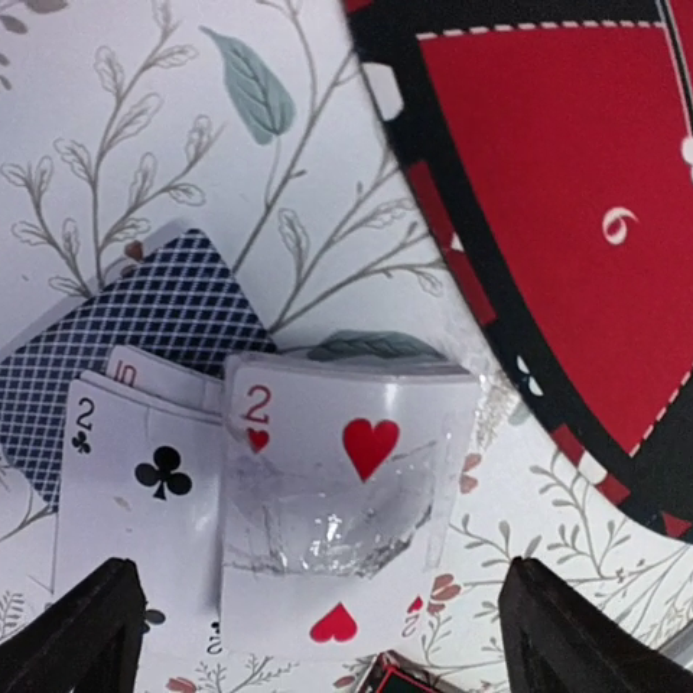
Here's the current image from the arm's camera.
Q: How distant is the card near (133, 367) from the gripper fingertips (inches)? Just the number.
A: 3
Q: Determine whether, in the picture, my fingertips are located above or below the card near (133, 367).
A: below
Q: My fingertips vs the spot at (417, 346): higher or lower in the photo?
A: lower
